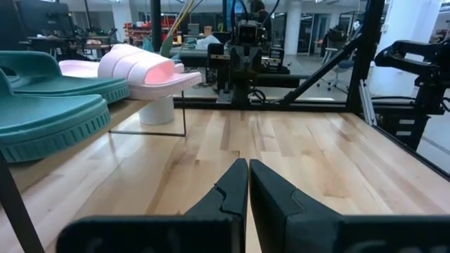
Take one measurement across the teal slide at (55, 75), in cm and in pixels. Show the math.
Actual size: about 15.6 cm
Edges: (14, 72), (126, 81)
Size in the image = sqrt((126 - 14)^2 + (81 - 72)^2) = 112 px
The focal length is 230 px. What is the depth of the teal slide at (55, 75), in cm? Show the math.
Depth = focal length * actual size / size in the image = 230 * 15.6 / 112 = 32.0 cm
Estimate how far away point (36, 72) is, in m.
0.314
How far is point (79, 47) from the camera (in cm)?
356.6
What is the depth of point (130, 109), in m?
0.311
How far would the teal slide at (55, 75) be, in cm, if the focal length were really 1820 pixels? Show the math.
Depth = focal length * actual size / size in the image = 1820 * 15.6 / 112 = 253.5 cm
